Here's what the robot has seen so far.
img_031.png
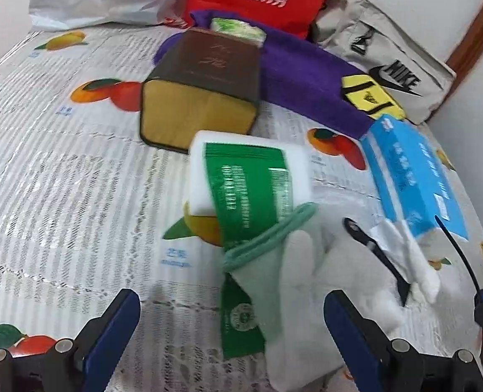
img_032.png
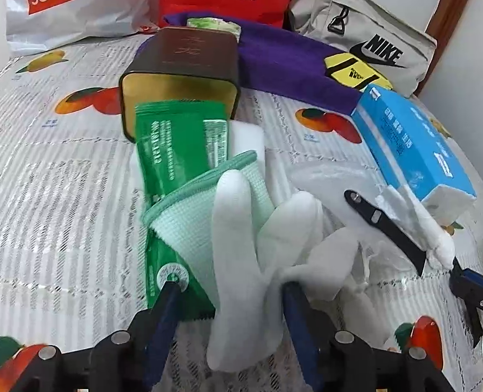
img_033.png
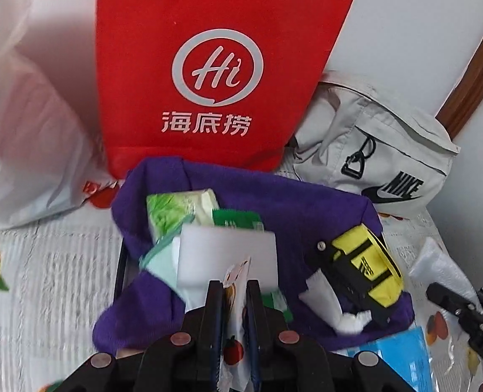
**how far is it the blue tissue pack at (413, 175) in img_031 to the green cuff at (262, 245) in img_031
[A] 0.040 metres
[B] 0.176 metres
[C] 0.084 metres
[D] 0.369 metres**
[B]

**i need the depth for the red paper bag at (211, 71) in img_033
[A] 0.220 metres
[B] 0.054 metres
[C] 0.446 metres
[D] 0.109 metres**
[A]

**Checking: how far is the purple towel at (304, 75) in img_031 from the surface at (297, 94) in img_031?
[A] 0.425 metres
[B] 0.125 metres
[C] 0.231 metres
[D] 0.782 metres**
[B]

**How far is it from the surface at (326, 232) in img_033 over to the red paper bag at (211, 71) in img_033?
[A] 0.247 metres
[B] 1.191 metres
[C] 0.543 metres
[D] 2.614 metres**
[A]

